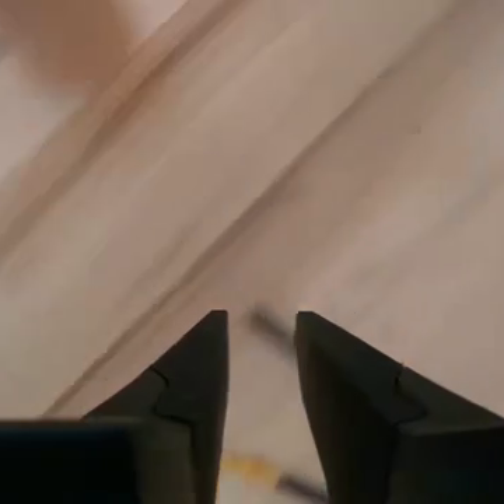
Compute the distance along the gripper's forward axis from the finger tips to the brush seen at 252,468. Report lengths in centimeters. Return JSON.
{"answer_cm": 5.4}
